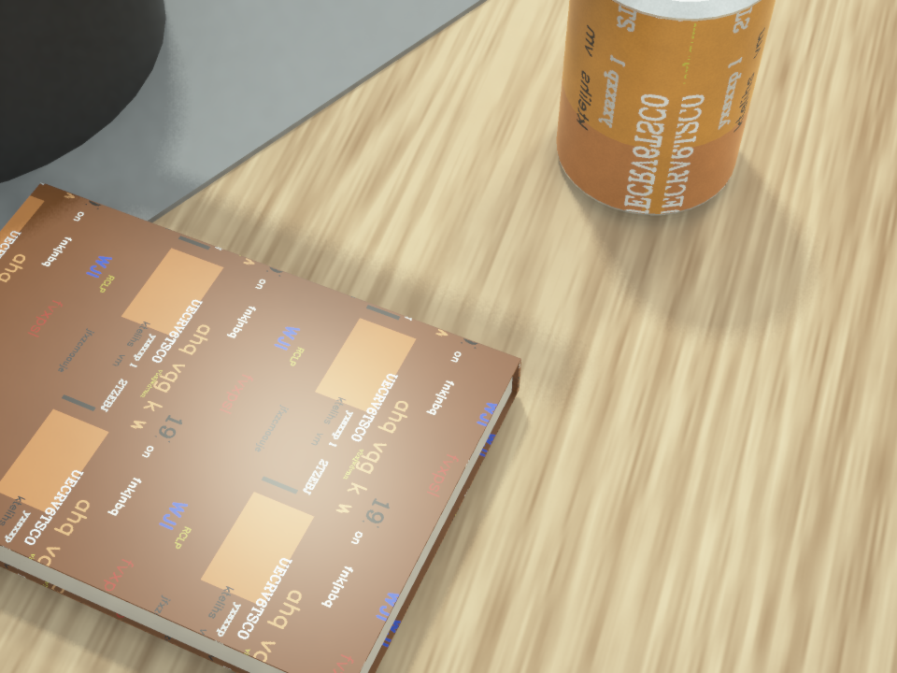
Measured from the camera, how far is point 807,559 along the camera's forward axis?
47.9 centimetres

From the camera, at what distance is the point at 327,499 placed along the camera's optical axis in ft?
1.527

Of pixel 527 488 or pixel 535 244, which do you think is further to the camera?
pixel 535 244

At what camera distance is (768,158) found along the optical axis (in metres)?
0.587

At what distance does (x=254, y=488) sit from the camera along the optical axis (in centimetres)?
46.8

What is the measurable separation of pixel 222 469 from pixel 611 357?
152mm

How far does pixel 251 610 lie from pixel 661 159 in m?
0.229

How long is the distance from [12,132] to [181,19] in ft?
0.360

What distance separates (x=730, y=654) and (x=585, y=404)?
0.345ft

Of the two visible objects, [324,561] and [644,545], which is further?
[644,545]

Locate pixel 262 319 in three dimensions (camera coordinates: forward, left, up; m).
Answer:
(0.508, 0.067, 0.006)

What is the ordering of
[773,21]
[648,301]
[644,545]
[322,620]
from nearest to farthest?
[322,620], [644,545], [648,301], [773,21]

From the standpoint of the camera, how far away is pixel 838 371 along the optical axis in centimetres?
52.5

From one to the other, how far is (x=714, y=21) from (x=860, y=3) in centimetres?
19.2

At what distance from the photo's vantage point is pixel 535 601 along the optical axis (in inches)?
18.51

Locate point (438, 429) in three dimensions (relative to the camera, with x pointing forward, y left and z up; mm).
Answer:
(481, 3, -32)

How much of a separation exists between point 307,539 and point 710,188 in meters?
0.221

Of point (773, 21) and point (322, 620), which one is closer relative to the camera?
point (322, 620)

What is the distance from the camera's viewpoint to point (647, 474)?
1.636 ft

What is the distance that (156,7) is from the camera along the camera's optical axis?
1.989ft

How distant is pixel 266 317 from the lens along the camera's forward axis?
1.669 ft

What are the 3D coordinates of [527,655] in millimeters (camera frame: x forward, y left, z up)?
(459, -26, -103)

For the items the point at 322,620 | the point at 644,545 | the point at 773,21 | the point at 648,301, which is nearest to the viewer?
the point at 322,620
